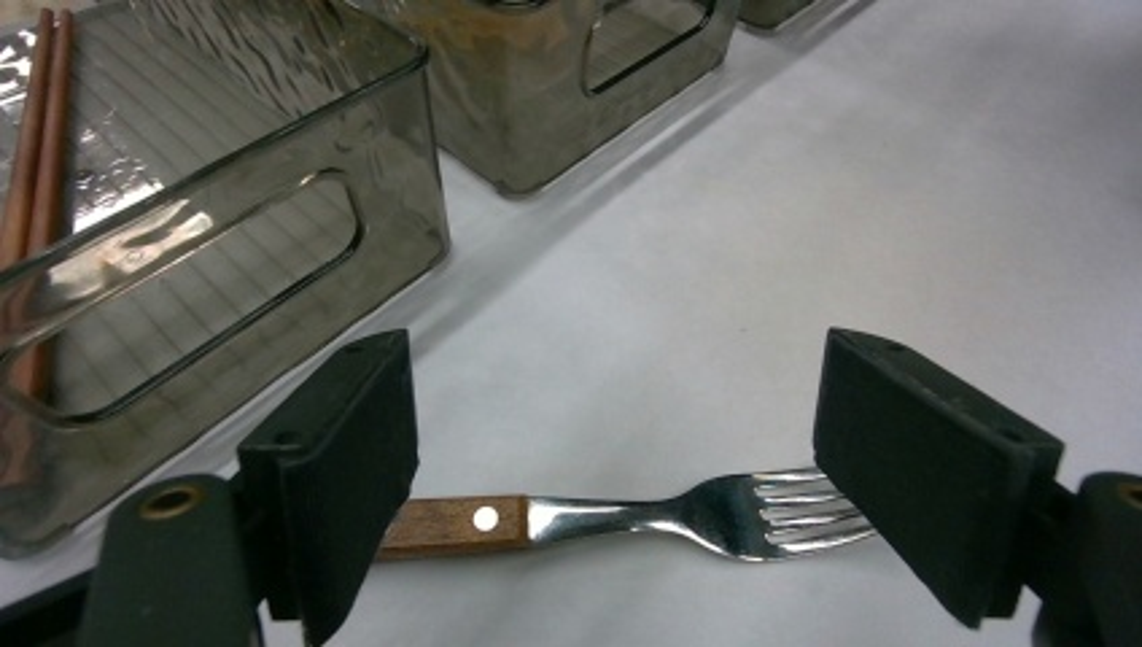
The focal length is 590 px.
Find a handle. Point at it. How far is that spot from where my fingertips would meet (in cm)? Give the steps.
Where the fingertips would meet: pixel (620, 362), depth: about 11.4 cm
Handle: pixel (472, 524), depth: about 14.7 cm
Ahead = object depth - fingertip depth = 14.7 - 11.4 = 3.3 cm
Right of the fingertips: about -3.4 cm
Down from the fingertips: about 4.3 cm
Total distance = sqrt(ahead^2 + right^2 + down^2) = sqrt(3.3^2 + (-3.4)^2 + 4.3^2) = 6.4 cm
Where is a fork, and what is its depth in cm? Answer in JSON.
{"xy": [766, 516], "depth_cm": 16.2}
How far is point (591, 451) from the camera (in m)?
0.17
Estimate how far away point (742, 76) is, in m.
0.29
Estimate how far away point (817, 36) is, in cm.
31.5
